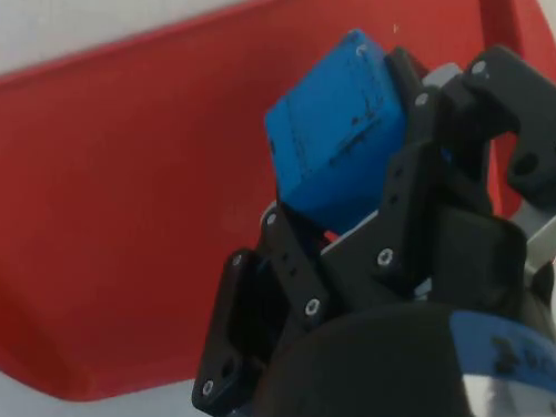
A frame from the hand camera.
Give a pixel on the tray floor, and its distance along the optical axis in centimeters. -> (91, 190), 39.5 centimeters
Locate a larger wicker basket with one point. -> not in view
